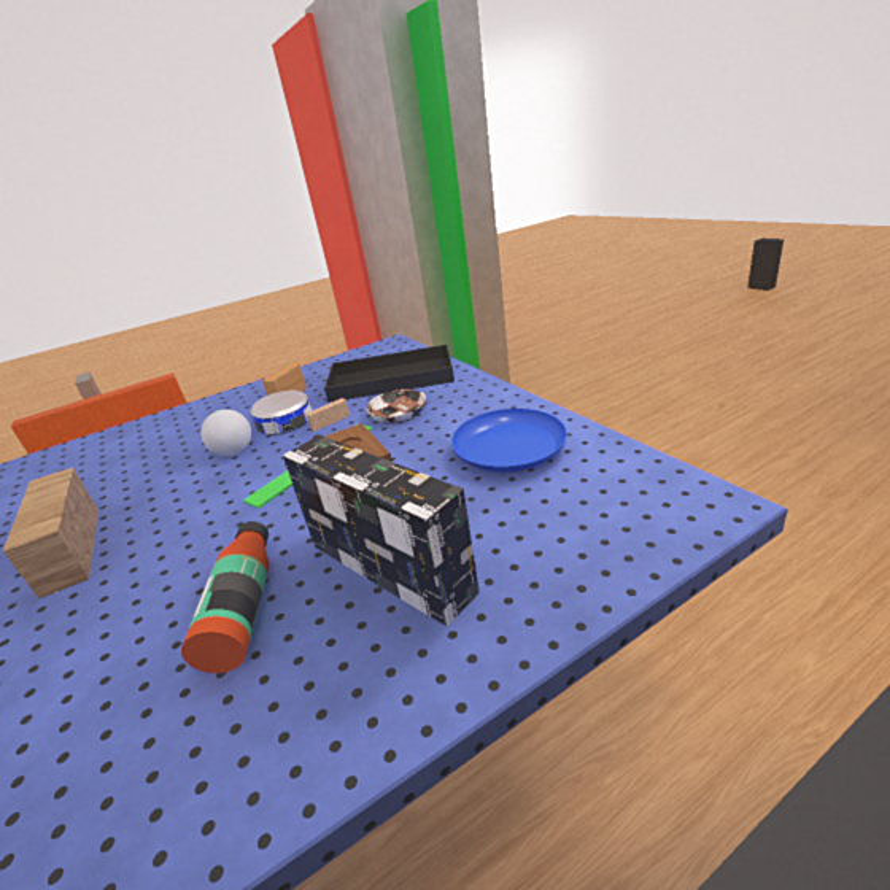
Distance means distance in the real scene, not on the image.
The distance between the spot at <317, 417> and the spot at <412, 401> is 141 millimetres.
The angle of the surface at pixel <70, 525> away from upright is 0°.
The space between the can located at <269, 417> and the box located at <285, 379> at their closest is 20 millimetres.
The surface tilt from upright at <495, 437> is 90°.
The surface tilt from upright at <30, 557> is 0°.
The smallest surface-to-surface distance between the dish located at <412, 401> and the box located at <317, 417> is 32 millimetres.
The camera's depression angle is 30°.
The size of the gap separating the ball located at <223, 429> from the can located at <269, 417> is 19 millimetres.
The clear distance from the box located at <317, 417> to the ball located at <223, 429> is 76 millimetres.
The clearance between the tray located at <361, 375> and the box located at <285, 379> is 46 millimetres.
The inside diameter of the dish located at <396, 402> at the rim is 83 millimetres.
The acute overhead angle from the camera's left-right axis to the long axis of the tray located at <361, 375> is 4°.
